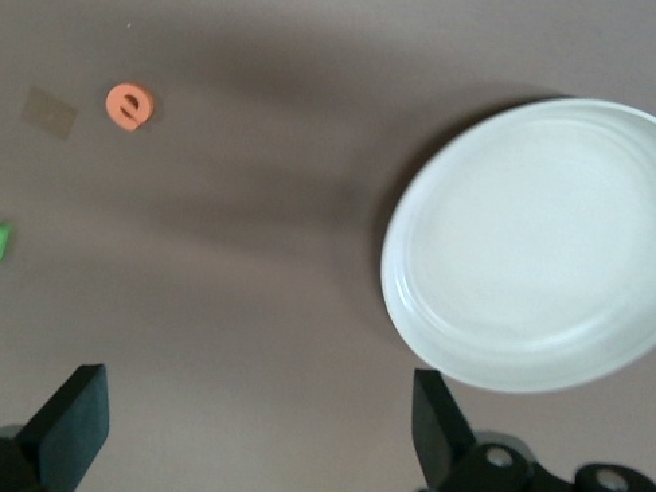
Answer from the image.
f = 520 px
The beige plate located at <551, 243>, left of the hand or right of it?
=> Right, no doubt.
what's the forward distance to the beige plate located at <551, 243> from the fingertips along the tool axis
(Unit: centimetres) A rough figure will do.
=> Approximately 17 cm.
